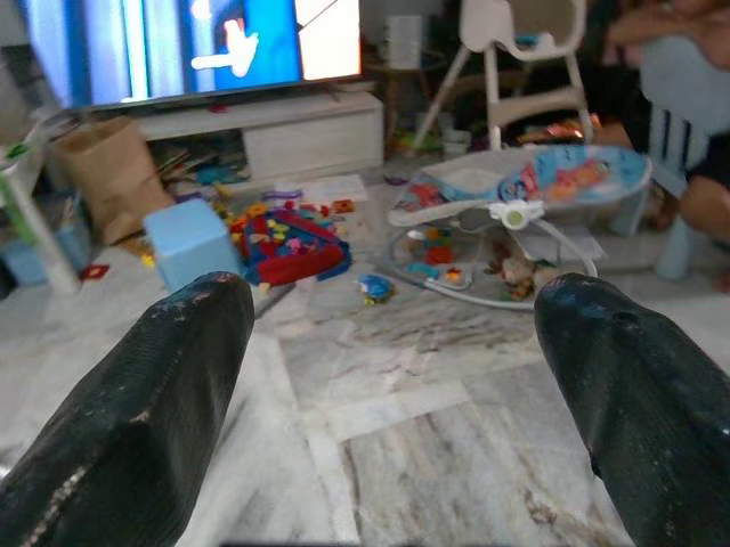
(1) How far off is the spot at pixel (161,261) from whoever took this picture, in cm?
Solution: 127.1 centimeters.
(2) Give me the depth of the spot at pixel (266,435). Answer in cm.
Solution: 98.3 centimeters.
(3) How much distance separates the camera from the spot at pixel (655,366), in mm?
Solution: 65 millimeters.
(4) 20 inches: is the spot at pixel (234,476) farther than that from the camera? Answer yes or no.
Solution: Yes.
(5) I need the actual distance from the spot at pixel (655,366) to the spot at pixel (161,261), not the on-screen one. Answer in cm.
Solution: 135.0 centimeters.
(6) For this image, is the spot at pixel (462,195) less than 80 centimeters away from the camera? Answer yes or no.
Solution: No.
